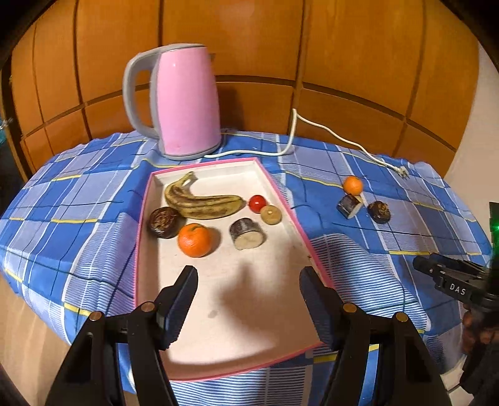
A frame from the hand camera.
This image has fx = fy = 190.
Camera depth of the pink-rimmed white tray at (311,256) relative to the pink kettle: closer.
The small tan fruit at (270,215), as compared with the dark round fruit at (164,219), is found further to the right in the image.
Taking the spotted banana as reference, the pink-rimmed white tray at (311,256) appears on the right side in the photo.
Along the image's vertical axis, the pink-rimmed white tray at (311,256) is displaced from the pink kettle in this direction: down.
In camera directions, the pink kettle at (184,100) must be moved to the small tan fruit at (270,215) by 143mm to the right, 208mm down and 44mm back.
